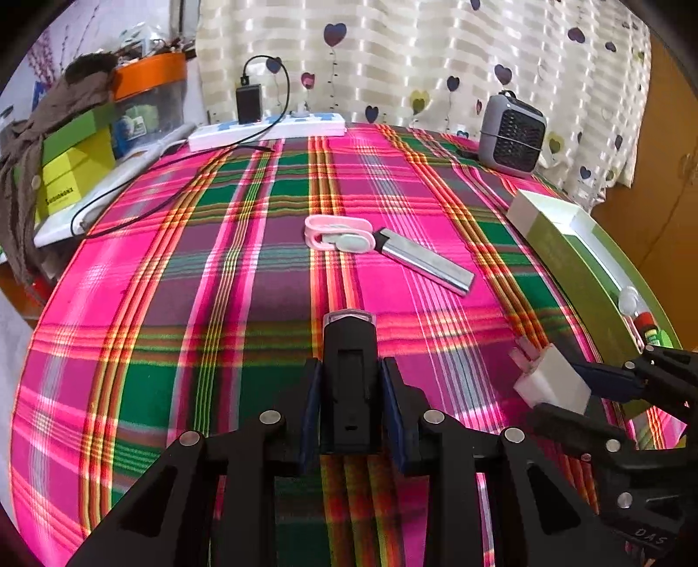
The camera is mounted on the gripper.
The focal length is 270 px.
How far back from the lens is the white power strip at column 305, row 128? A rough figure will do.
355 mm

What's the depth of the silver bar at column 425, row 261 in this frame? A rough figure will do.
173 mm

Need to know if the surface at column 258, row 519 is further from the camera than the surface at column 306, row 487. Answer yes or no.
no

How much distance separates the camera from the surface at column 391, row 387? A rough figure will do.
96 mm

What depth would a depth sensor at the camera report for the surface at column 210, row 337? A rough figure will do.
135 mm

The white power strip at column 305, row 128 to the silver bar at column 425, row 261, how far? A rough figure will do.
321 mm

